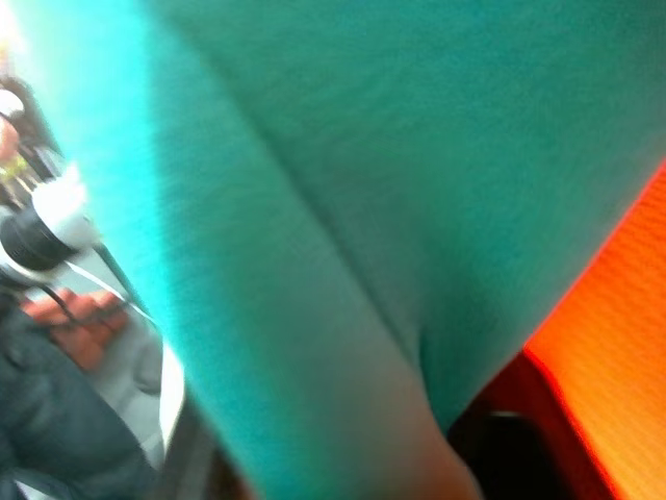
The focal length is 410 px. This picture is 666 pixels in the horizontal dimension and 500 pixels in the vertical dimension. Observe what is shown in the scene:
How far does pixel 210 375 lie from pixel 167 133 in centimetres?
3.4

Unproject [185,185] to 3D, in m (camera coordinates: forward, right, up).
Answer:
(0.055, -0.019, 0.009)

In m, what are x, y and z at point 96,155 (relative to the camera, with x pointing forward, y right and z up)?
(0.056, -0.032, 0.013)

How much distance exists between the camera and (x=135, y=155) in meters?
0.056

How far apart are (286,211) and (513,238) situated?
3.4cm

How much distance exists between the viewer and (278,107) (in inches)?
2.35

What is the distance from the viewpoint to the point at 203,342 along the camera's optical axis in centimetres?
5.6

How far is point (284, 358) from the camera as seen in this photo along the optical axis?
0.056 meters

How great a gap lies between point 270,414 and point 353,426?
12mm

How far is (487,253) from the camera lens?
0.062 meters

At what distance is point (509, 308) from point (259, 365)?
0.039 metres

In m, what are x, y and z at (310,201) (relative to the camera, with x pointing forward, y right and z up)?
(0.060, -0.002, 0.007)

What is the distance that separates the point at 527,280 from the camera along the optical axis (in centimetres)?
6.3

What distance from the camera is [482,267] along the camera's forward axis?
63 mm

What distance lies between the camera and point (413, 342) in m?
0.064

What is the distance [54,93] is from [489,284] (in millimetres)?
69

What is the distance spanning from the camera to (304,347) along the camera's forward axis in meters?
0.057
